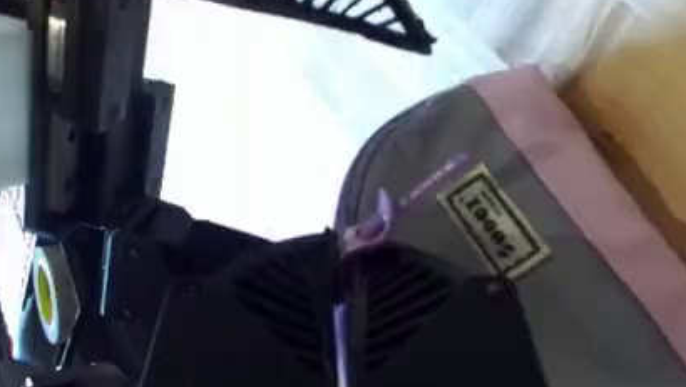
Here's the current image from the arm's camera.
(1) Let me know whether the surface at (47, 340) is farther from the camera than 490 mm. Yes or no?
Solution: yes
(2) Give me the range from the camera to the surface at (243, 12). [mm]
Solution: 426 mm
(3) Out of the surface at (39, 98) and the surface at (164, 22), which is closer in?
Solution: the surface at (39, 98)
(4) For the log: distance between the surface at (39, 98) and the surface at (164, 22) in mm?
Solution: 343 mm
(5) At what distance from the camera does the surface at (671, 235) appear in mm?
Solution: 217 mm
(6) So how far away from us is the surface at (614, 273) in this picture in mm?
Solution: 195 mm
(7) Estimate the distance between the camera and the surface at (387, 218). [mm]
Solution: 215 mm
